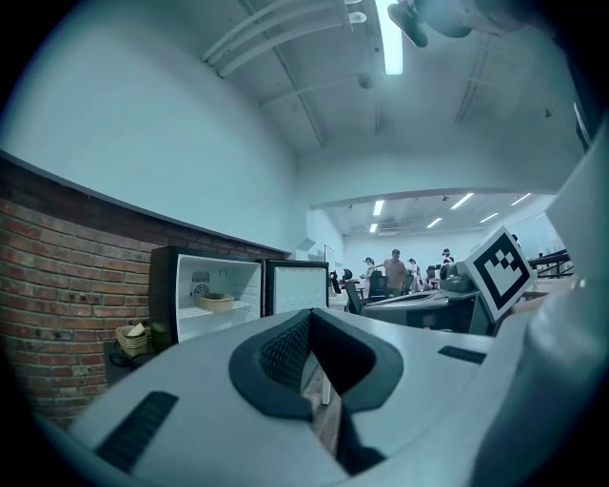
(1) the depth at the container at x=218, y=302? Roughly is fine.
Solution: Close to 467 millimetres.
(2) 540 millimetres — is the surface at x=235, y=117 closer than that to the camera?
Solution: No
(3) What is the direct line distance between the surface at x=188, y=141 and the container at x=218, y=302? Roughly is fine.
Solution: Straight line: 957 millimetres.
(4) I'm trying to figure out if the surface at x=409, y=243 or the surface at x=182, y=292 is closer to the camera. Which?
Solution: The surface at x=182, y=292 sits closer.
